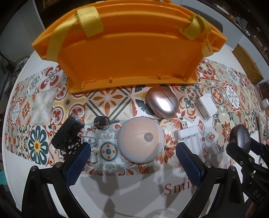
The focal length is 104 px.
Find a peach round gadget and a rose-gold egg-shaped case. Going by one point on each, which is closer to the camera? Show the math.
Peach round gadget: pixel (140, 140), depth ≈ 13.7 cm
Rose-gold egg-shaped case: pixel (161, 103), depth ≈ 16.3 cm
Depths: 13.7 < 16.3
Closer to the camera: peach round gadget
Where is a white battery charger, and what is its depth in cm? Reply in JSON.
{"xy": [190, 135], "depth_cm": 16.5}
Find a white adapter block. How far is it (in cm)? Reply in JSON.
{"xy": [206, 107], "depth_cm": 16.9}
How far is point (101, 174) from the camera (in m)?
0.149
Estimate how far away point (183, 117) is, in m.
0.184
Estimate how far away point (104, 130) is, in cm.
17.3
